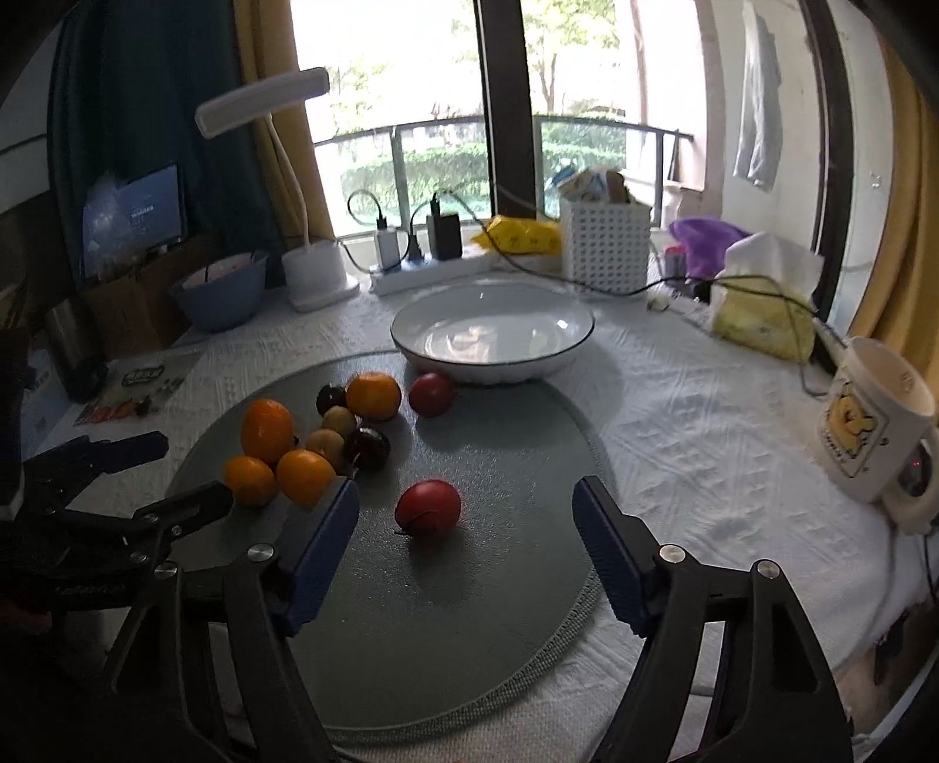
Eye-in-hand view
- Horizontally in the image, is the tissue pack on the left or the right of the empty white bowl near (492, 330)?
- Right
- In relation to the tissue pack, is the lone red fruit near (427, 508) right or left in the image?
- Left
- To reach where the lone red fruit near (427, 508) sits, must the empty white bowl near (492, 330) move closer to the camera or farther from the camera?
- Closer
